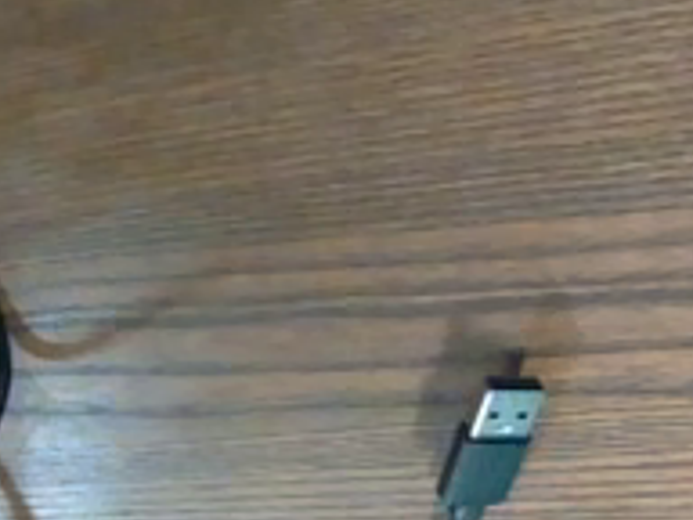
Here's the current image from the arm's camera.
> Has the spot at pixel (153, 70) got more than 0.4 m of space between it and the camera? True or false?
false
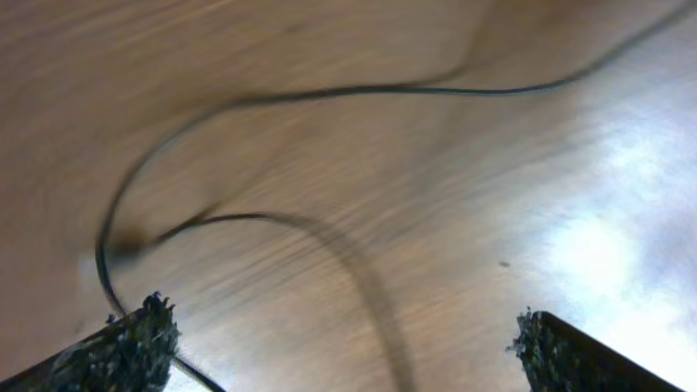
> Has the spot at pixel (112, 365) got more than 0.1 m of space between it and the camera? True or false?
false
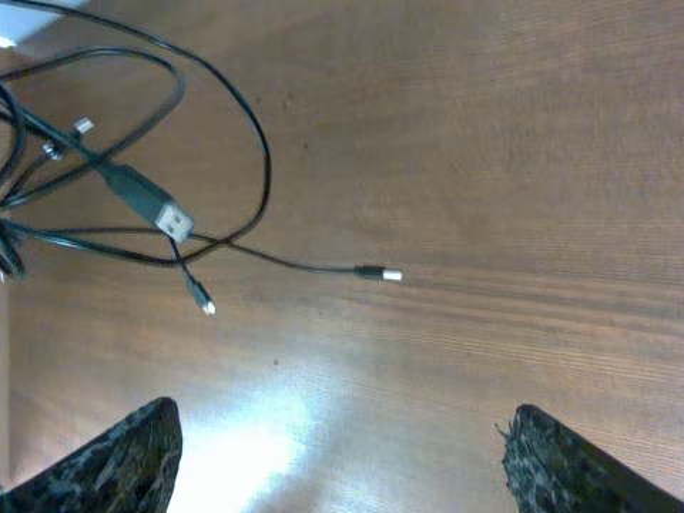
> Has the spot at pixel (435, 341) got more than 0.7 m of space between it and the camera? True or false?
false
